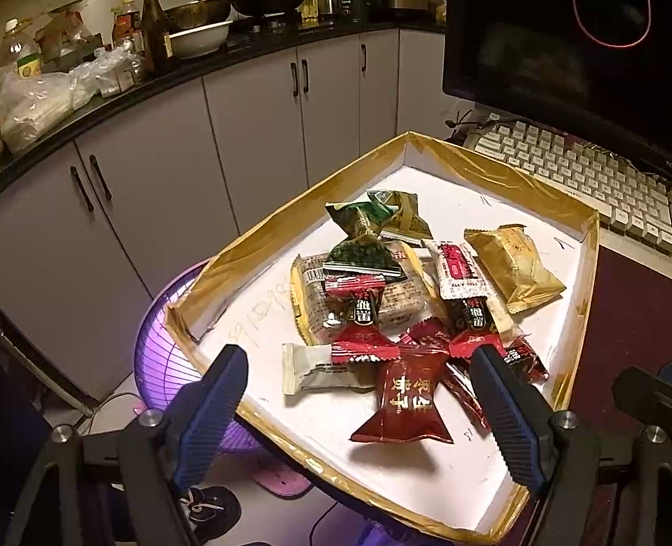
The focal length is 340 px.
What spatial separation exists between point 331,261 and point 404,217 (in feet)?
0.27

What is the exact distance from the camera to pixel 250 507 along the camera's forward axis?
71.6cm

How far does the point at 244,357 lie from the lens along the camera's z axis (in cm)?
11.0

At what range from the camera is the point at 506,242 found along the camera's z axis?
0.784 ft

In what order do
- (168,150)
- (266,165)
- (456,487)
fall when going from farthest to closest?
(266,165)
(168,150)
(456,487)

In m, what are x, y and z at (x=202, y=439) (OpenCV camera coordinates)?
(-0.035, 0.043, 0.076)

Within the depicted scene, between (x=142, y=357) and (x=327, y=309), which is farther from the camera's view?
(x=142, y=357)

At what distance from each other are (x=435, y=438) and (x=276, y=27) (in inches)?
51.84

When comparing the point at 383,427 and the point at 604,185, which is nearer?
the point at 383,427

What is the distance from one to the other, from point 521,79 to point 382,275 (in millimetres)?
358

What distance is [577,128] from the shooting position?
35.3 cm

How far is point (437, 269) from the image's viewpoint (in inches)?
9.30

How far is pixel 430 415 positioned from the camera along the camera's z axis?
0.15 meters

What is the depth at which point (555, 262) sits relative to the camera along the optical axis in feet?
0.88

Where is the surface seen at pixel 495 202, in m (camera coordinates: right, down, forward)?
(0.167, -0.073, 0.328)

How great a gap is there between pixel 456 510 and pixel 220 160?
1.01 meters

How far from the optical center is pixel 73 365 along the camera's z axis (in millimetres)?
753

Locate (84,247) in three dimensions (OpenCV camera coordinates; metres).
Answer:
(-0.629, -0.055, 0.685)

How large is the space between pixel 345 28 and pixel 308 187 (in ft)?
2.23

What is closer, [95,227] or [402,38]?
[95,227]

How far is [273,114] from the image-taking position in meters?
1.03

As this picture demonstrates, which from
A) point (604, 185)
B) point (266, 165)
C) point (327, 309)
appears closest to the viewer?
point (327, 309)

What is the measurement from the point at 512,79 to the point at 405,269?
341 millimetres
